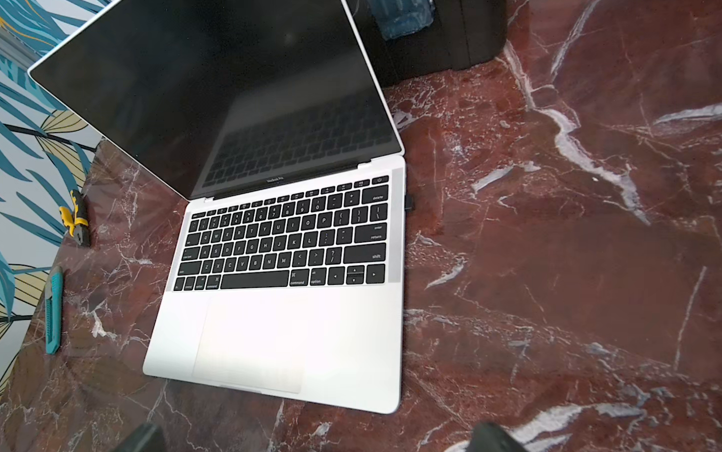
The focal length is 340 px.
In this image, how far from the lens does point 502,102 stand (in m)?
0.327

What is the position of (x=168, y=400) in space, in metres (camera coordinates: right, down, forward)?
(-0.211, 0.178, 0.334)

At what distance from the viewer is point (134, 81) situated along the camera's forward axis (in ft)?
0.932

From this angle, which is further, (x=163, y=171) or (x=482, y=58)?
(x=163, y=171)

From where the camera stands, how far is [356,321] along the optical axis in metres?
0.283

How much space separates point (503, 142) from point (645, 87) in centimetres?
9.6

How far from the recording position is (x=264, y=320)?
12.53 inches

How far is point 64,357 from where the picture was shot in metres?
0.437

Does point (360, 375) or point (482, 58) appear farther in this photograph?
point (482, 58)

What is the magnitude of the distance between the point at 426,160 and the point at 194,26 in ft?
0.719

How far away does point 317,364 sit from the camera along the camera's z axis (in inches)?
11.00

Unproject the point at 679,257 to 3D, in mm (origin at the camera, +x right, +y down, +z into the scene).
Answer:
(192, 19, 234)

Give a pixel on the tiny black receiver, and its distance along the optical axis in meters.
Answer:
[409, 202], 0.315 meters

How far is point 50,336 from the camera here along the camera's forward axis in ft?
1.492

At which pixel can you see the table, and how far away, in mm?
(571, 263), 253 mm

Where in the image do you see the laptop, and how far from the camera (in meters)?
[285,347], 0.298 meters

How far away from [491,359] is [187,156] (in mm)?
351

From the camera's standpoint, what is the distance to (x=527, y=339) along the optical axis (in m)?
0.243

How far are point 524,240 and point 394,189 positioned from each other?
112 millimetres

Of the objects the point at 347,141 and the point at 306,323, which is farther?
the point at 347,141
